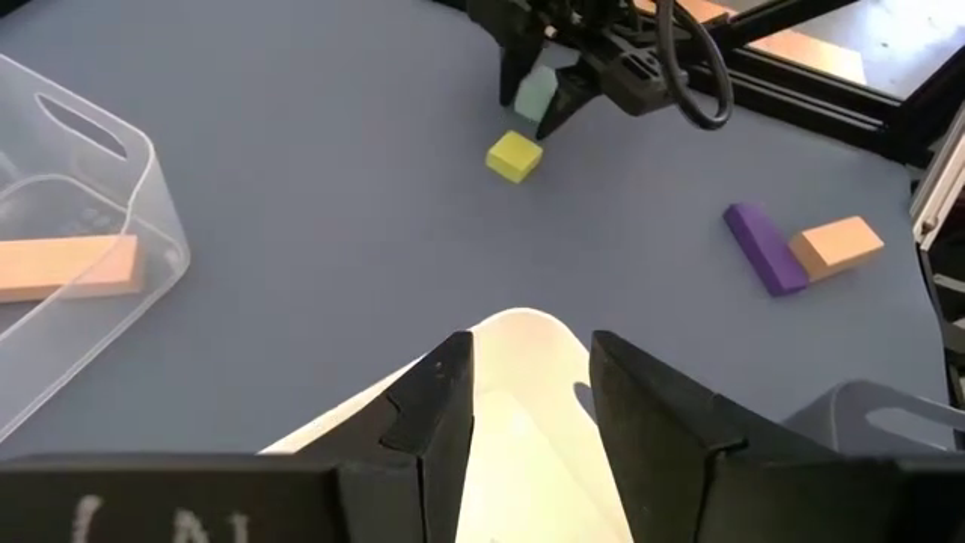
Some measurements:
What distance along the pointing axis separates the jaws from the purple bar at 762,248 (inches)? About 9.3 inches.
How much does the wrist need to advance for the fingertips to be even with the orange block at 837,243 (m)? About 0.233 meters.
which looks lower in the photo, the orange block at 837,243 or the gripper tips The gripper tips.
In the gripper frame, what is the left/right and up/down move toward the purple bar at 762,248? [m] 0.185 meters right, then 0.044 meters down.
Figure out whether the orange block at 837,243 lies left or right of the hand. Right.
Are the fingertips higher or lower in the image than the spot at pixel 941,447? Higher.
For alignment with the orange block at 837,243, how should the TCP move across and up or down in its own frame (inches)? 9.3 inches right, then 1.5 inches down.
